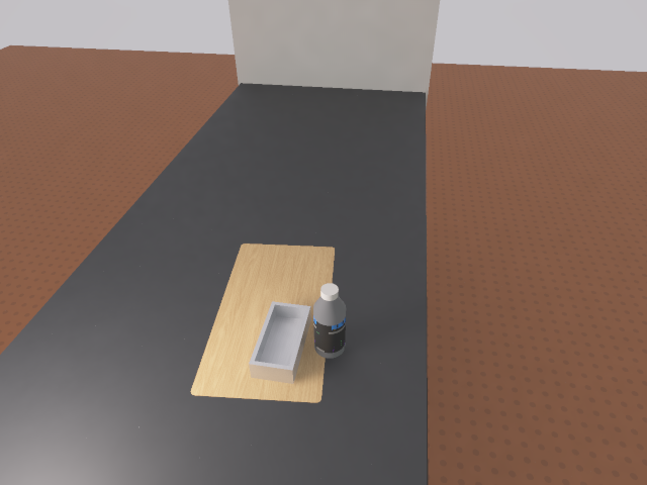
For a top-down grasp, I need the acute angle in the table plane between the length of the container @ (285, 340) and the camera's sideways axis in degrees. 80
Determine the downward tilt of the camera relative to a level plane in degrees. 38
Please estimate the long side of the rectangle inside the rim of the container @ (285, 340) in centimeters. 14
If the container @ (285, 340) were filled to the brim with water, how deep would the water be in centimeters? 3
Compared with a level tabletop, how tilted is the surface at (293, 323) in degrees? 1
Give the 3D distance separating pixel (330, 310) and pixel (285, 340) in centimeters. 14
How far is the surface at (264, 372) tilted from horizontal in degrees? 90
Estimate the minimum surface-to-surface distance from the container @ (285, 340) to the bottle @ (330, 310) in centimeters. 2
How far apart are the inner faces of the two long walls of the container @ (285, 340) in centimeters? 6
